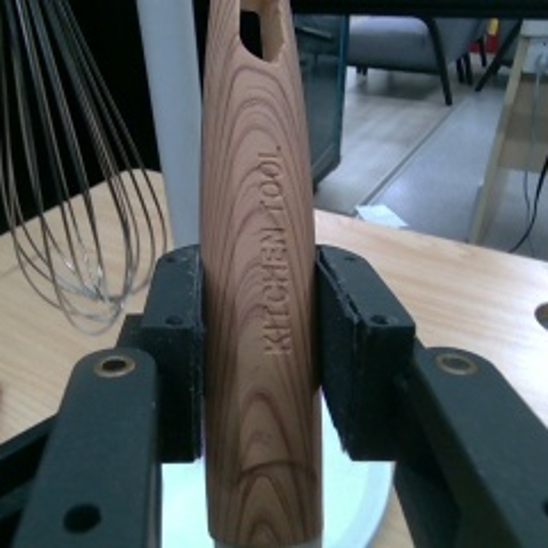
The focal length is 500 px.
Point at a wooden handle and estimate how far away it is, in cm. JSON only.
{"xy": [261, 409], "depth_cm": 8.6}
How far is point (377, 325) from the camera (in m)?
0.074
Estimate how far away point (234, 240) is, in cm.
9.2
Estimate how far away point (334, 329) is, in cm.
8.5
